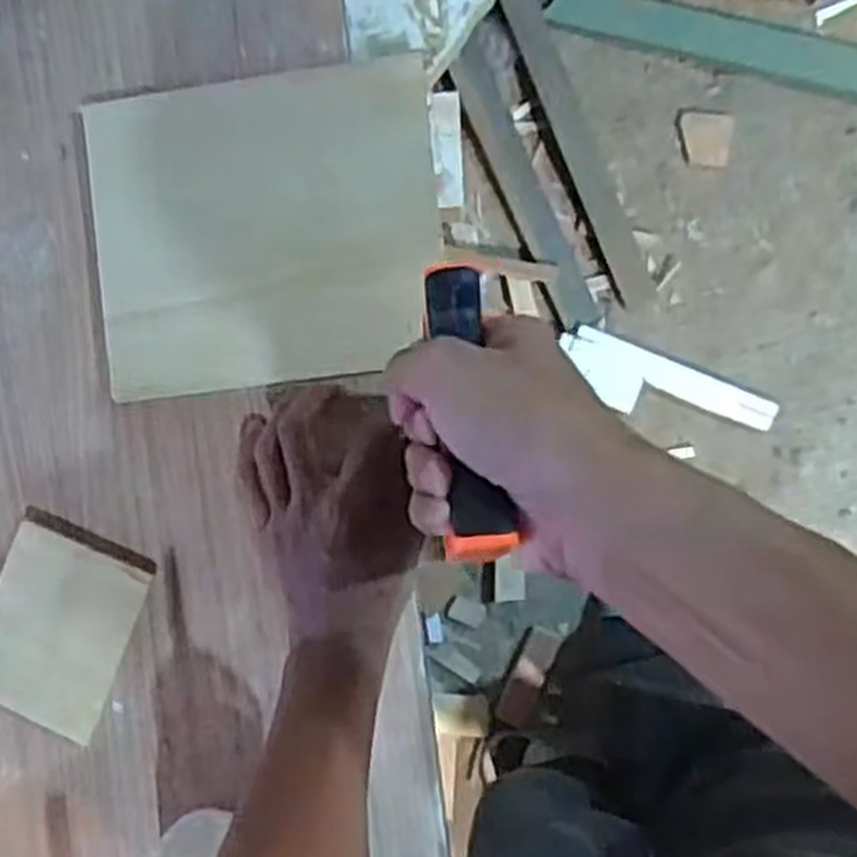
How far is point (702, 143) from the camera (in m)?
1.266
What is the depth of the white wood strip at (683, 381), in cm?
126.5
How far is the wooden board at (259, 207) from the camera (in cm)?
57.4
